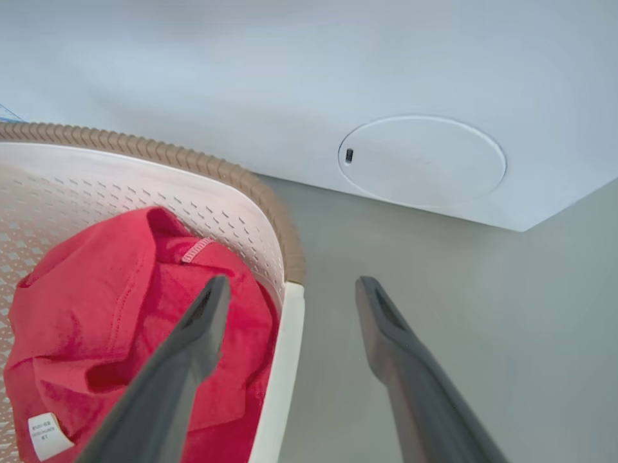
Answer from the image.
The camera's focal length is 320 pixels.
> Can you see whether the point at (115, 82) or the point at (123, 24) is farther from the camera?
point at (115, 82)
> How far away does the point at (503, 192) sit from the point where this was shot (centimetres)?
30.2
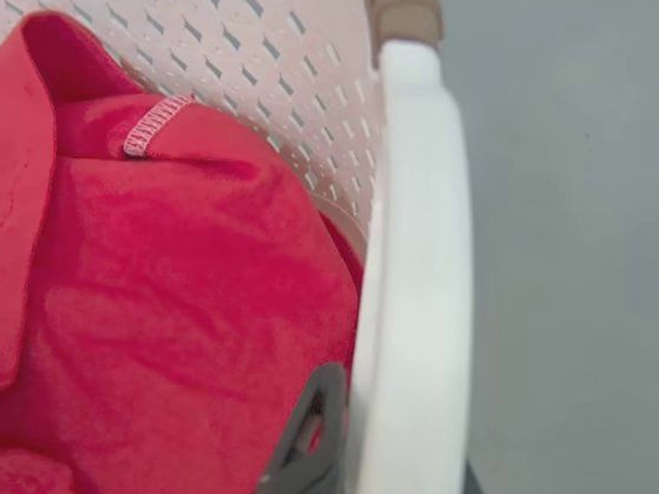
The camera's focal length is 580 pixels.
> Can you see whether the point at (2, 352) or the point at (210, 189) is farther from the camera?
point at (210, 189)
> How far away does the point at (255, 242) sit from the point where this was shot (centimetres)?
14.7
